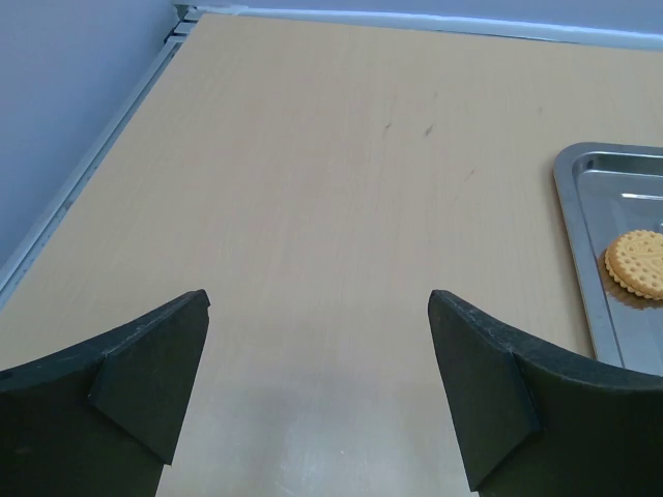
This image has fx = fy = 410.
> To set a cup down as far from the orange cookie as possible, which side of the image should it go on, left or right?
left
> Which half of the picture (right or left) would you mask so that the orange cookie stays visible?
left
